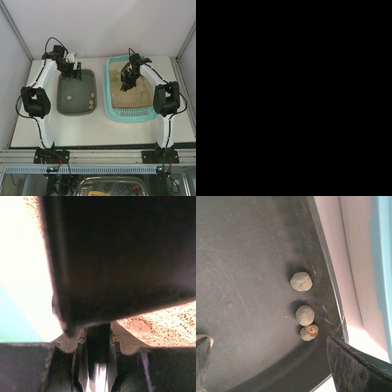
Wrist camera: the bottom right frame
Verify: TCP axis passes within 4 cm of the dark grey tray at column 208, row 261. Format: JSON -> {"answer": false}
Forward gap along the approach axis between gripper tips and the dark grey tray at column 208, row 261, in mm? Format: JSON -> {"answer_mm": 124}
